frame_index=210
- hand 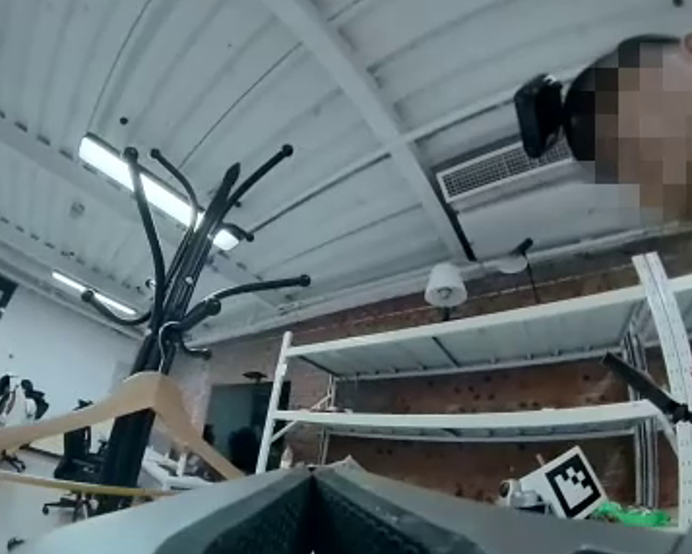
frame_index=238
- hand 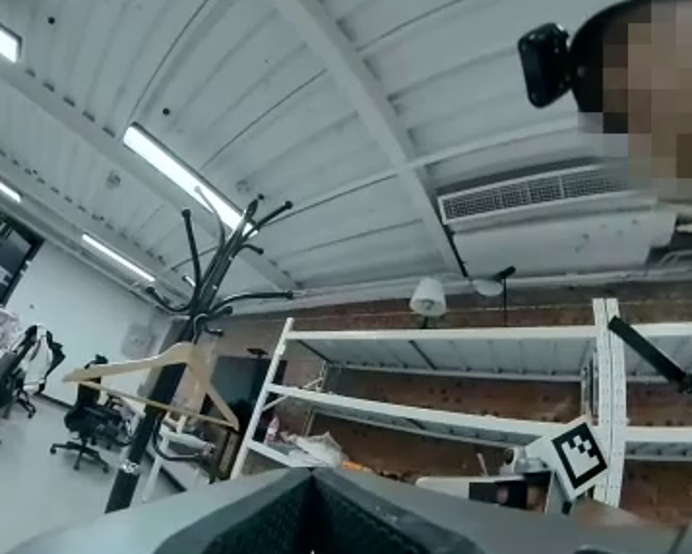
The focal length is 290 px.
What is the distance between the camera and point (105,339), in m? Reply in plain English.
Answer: From the viewpoint of this photo, point (105,339) is 3.92m away.
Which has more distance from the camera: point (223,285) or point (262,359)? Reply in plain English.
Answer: Comparing how far point (262,359) and point (223,285) are from the camera, the farther is point (223,285).
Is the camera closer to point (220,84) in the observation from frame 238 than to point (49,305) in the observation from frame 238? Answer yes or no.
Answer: Yes.
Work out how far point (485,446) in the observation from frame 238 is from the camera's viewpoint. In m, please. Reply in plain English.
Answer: The depth of point (485,446) in the observation from frame 238 is 1.56m.
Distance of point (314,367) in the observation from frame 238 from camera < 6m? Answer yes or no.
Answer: Yes.
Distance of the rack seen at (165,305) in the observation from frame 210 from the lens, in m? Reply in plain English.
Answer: The rack seen at (165,305) in the observation from frame 210 has a depth from the camera of 0.38m.
